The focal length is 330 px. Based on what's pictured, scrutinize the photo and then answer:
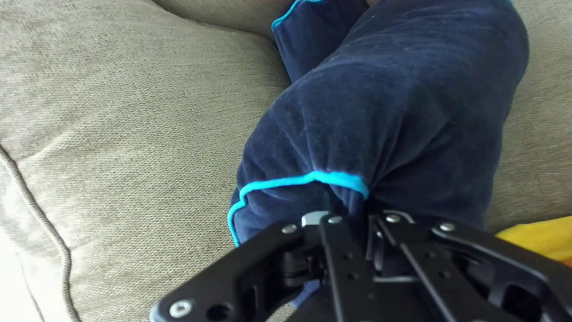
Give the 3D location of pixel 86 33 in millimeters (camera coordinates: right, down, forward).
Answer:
(-233, -150, 380)

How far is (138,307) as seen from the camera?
354mm

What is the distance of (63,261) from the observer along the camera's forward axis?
1.214ft

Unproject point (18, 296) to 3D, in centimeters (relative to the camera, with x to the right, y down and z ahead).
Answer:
(-33.5, 16.6, 40.8)

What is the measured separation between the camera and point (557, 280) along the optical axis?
9.2 cm

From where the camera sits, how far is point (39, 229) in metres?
0.372

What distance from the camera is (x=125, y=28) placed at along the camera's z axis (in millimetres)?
404

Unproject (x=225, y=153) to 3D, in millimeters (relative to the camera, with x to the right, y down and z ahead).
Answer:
(-81, -12, 422)

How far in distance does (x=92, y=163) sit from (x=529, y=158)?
0.593 meters

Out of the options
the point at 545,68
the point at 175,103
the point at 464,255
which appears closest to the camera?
the point at 464,255

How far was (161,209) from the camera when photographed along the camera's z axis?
0.373 metres

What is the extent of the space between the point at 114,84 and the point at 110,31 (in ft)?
0.219

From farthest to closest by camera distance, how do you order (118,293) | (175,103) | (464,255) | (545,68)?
1. (545,68)
2. (175,103)
3. (118,293)
4. (464,255)

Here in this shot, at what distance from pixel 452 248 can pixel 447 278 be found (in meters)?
0.031

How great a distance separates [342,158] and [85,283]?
1.173ft

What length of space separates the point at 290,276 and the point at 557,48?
52.5cm

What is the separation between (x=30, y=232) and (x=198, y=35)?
1.063 ft

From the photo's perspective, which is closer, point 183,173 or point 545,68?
point 183,173

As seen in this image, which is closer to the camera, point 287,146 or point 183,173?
point 287,146

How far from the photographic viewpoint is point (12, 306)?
414 mm

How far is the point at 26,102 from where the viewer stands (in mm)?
353

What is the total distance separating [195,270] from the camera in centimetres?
36.8
